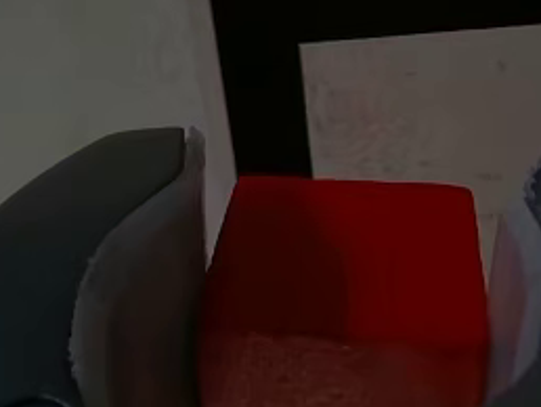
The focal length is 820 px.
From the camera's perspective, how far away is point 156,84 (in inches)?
7.37

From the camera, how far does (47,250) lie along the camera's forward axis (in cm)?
9.2

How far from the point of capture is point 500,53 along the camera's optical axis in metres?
0.175

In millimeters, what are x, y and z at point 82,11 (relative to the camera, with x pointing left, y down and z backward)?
(42, -43, -180)

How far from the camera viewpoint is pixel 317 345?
0.110 meters

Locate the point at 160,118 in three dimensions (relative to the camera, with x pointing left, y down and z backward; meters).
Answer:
(0.026, -0.020, -0.192)

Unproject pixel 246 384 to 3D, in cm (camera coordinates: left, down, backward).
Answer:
(0.3, 2.5, -11.4)

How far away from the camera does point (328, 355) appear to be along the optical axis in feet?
0.363

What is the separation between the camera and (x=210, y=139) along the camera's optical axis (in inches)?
7.60

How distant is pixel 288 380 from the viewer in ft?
0.370

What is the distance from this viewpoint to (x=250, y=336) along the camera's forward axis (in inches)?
4.38

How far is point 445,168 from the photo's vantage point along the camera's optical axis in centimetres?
19.0
